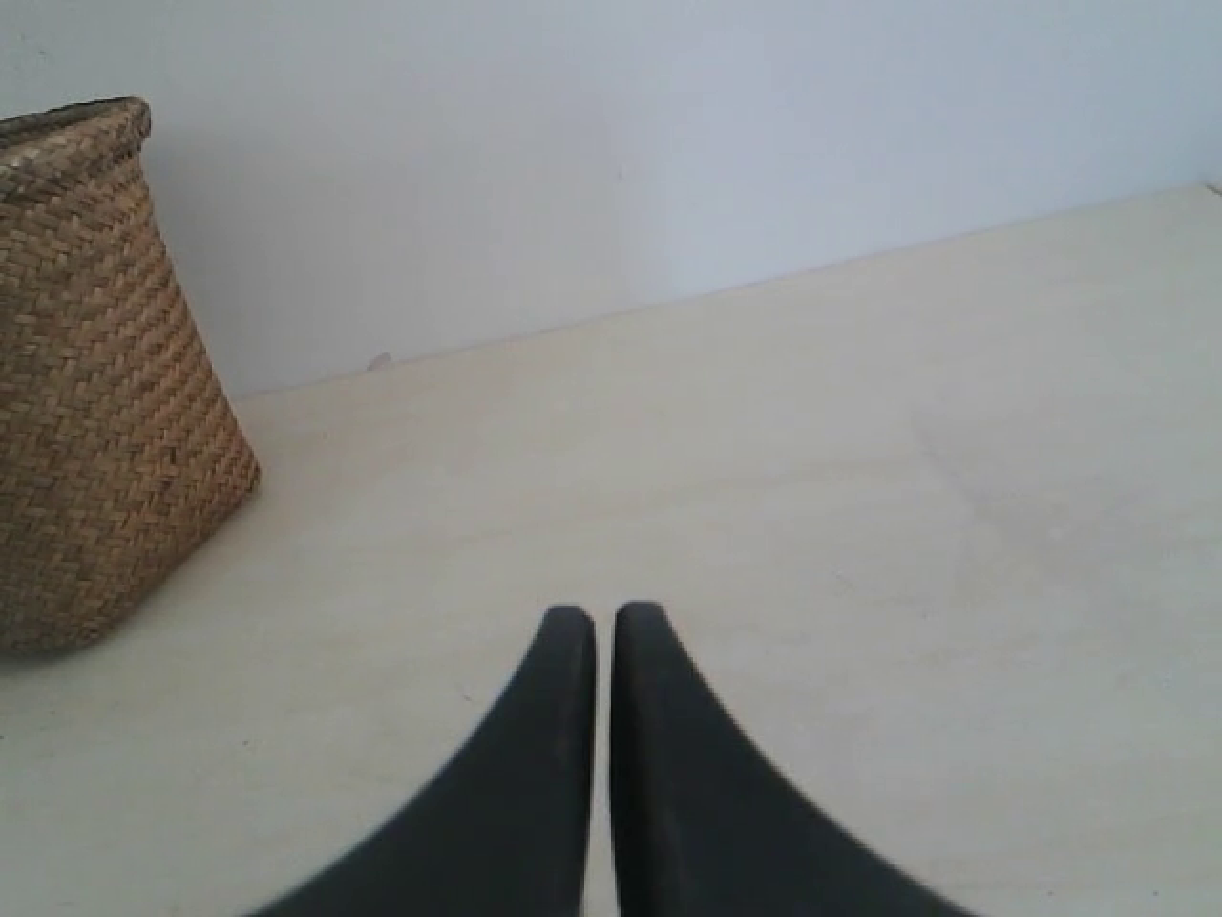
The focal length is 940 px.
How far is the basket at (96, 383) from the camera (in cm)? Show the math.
Physical size ≈ 27.9 cm
Opposite edges: (130, 98), (130, 614)
Apparent size = 614 − 98 = 516 px
Distance = focal length × physical size / apparent size = 940 × 27.9 / 516 = 50.8 cm
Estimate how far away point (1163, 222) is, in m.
0.627
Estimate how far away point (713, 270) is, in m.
0.699
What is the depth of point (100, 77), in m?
0.611
